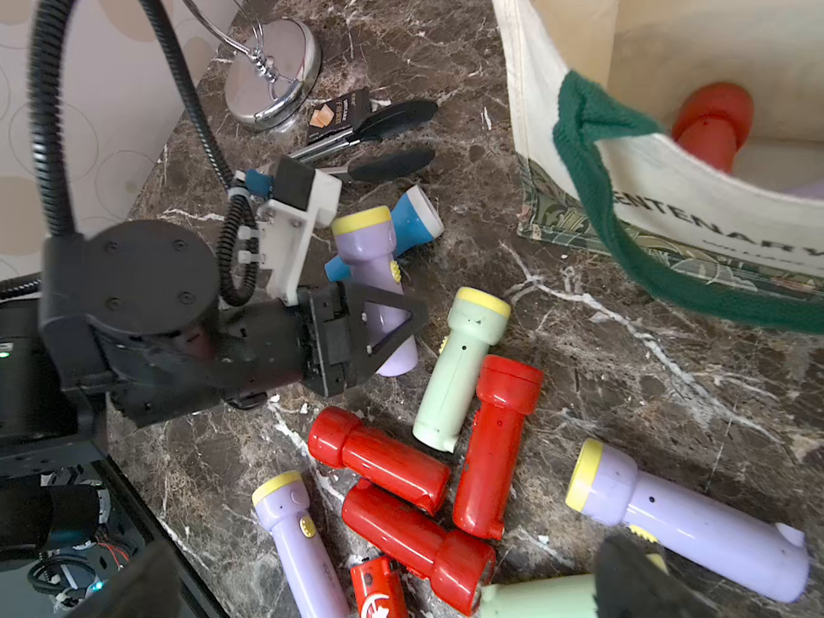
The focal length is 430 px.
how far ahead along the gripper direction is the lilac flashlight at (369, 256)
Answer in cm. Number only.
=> 27.4
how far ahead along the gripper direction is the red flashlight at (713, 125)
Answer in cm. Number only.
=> 25.0
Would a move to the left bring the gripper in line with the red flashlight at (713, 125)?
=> nope
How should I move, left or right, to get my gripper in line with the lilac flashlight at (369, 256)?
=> left
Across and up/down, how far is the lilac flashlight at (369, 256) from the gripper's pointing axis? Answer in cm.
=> left: 1.5 and down: 2.7
